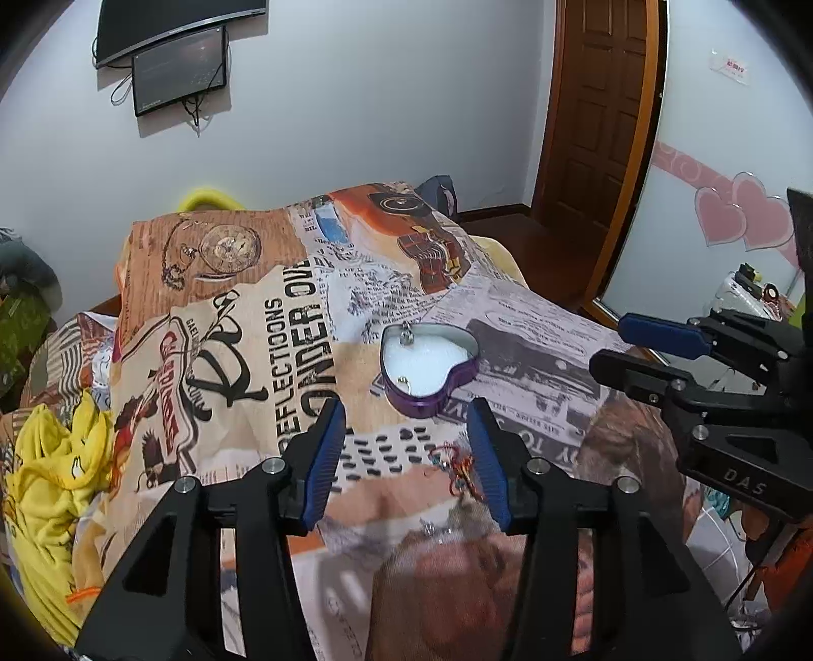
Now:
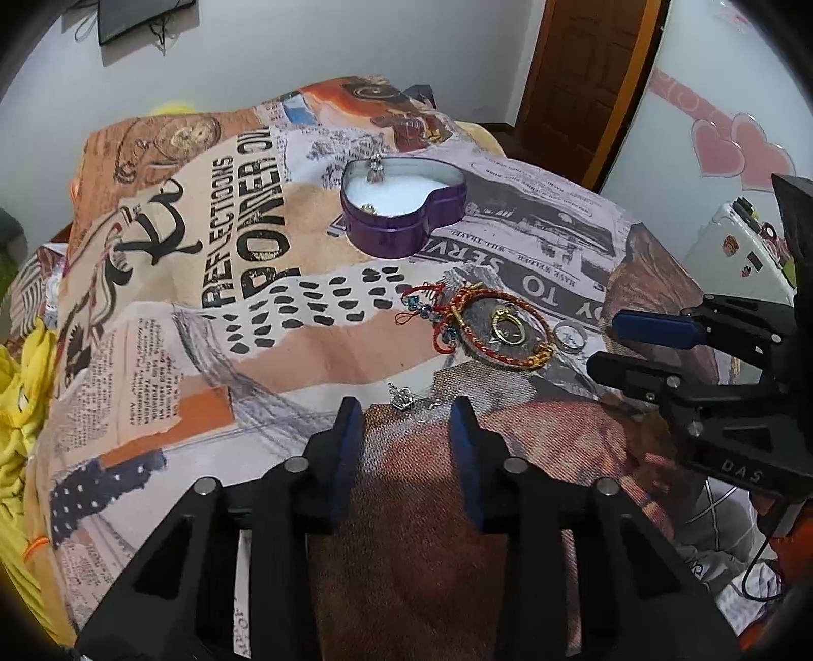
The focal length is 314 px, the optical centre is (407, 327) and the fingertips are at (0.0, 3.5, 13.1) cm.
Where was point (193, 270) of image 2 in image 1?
[265, 419]
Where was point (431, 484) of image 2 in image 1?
[446, 579]
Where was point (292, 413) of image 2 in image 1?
[360, 540]
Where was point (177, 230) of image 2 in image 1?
[243, 374]
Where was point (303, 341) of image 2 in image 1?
[361, 489]
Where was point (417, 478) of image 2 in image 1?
[437, 576]
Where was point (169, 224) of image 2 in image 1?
[235, 368]
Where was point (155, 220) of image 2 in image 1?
[222, 361]
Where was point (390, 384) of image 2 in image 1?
[420, 518]
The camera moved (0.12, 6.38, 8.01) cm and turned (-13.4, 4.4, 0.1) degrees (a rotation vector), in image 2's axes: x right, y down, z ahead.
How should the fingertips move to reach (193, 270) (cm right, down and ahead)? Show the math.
Match in image 1: (265, 419)
Lens distortion: too large to triangulate
Estimated depth ≈ 18.2 cm
Right of the camera ≈ -15.2 cm
Down from the camera ≈ -4.1 cm
From the fingertips = (right, down, depth) − fingertips = (-15.2, -4.1, 18.2) − (0.0, 3.5, 13.1) = (-15.2, -7.6, 5.1) cm
If I closed now, would that point be between the fingertips? no
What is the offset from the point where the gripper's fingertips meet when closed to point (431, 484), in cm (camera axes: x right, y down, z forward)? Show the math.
Match in image 1: (446, 579)
Lens distortion: too large to triangulate
Estimated depth ≈ 11.4 cm
Right of the camera ≈ 1.0 cm
Down from the camera ≈ 6.3 cm
From the fingertips = (right, down, depth) − fingertips = (1.0, 6.3, 11.4) − (0.0, 3.5, 13.1) = (1.0, 2.8, -1.7) cm
If I closed now, would that point be between the fingertips? no
